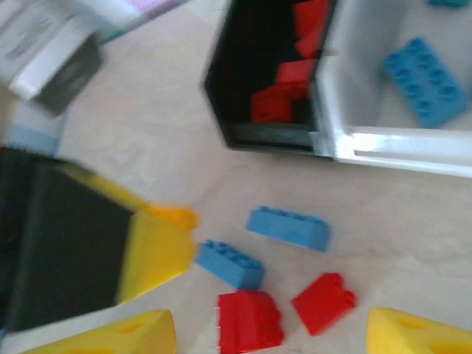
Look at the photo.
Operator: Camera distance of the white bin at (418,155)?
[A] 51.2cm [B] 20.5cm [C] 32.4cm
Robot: [B] 20.5cm
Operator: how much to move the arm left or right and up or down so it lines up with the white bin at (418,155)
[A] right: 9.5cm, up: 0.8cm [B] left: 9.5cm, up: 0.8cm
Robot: [A] right: 9.5cm, up: 0.8cm
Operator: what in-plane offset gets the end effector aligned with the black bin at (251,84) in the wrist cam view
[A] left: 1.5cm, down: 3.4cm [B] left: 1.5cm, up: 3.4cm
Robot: [B] left: 1.5cm, up: 3.4cm
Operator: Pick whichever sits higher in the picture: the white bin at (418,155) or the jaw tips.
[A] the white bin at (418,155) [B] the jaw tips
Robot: [A] the white bin at (418,155)
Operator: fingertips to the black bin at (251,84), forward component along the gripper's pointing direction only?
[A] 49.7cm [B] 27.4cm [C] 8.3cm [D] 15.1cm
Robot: [B] 27.4cm
